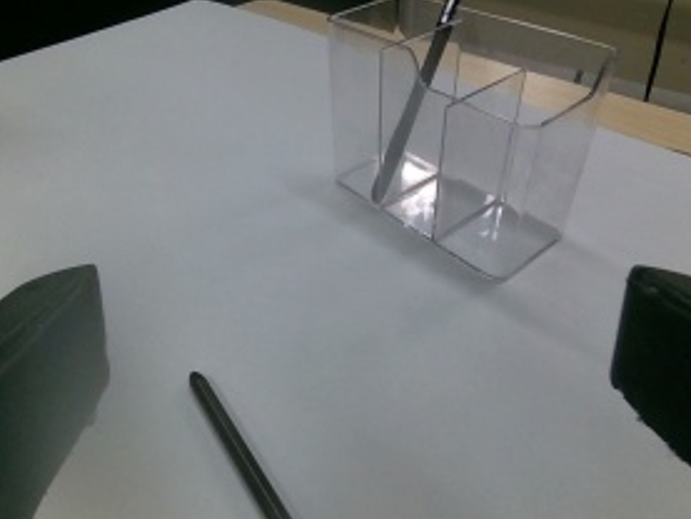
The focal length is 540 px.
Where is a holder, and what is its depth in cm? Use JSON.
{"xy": [482, 188], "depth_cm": 24.3}
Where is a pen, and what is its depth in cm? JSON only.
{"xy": [395, 153], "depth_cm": 27.9}
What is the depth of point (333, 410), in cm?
21.8
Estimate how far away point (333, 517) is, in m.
0.186
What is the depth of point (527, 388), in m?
0.218
